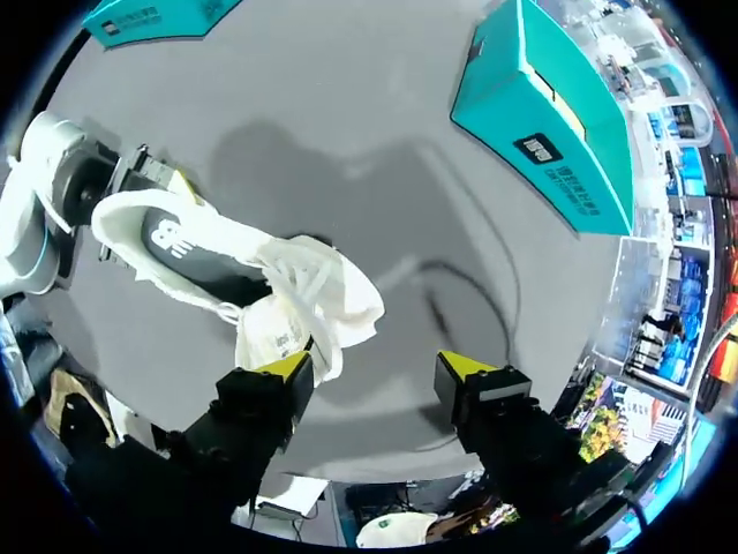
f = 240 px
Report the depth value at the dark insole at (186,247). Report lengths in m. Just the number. 0.187
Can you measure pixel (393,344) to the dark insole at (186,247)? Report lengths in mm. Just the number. 265
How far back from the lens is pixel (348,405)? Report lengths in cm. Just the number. 29.6
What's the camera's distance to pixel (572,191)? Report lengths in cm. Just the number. 27.3
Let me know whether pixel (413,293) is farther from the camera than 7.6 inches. Yes
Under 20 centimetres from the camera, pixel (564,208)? No
